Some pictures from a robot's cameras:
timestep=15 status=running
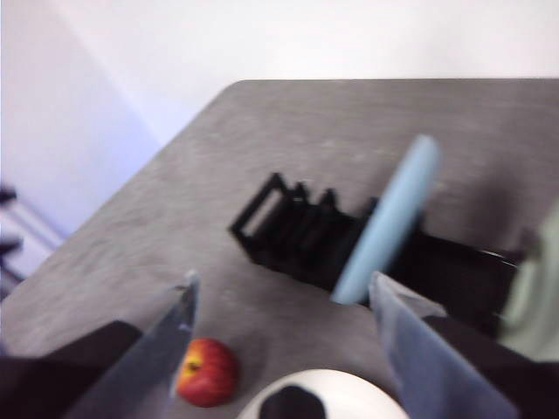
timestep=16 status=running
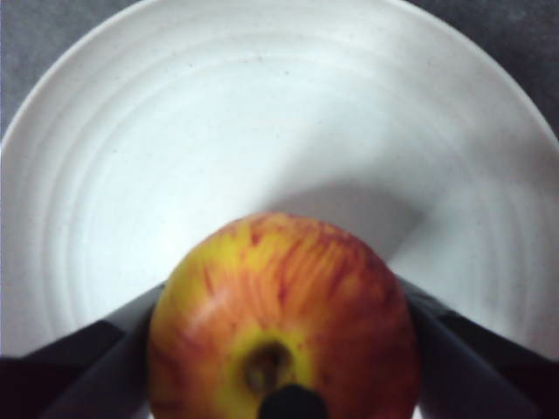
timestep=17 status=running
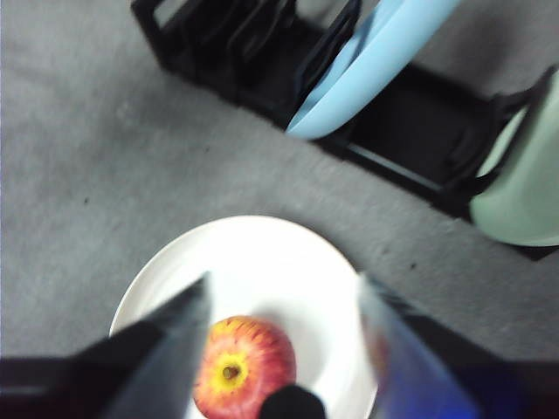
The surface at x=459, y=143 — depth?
The depth of the surface at x=459, y=143 is 34.5 cm.
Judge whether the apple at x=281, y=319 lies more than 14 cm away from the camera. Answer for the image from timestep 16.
No.
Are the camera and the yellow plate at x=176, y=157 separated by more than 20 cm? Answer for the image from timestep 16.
No.
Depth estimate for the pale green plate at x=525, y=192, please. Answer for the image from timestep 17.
The pale green plate at x=525, y=192 has a depth from the camera of 28.7 cm.
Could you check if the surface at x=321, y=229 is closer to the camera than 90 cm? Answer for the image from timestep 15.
Yes.
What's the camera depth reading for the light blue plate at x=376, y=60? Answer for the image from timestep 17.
The light blue plate at x=376, y=60 sits 20.9 cm from the camera.
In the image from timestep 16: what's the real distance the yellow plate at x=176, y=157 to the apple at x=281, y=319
Straight-line distance, the yellow plate at x=176, y=157 to the apple at x=281, y=319: 8.7 cm.
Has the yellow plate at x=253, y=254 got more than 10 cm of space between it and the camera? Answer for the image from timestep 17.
Yes.
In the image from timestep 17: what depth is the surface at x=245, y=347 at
The range from the camera to the surface at x=245, y=347 is 24.7 cm.
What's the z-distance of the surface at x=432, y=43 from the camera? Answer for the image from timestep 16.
The depth of the surface at x=432, y=43 is 11.2 cm.
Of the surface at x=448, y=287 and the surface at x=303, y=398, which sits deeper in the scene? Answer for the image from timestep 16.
Of the surface at x=448, y=287 and the surface at x=303, y=398, the one sitting further away is the surface at x=448, y=287.
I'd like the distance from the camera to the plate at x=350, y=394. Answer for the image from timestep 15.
From where the picture was taken, the plate at x=350, y=394 is about 39.0 cm away.
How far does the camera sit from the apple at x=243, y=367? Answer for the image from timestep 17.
The range from the camera to the apple at x=243, y=367 is 24.4 cm.
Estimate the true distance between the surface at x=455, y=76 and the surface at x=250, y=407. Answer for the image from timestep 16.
From the surface at x=455, y=76 to the surface at x=250, y=407 it is 10.3 cm.
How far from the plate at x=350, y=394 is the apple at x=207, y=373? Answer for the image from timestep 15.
distance from the apple at x=207, y=373 to the plate at x=350, y=394 is roughly 14.9 cm
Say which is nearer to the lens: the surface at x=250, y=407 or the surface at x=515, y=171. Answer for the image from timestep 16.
Out of the surface at x=250, y=407 and the surface at x=515, y=171, closest to the camera is the surface at x=250, y=407.
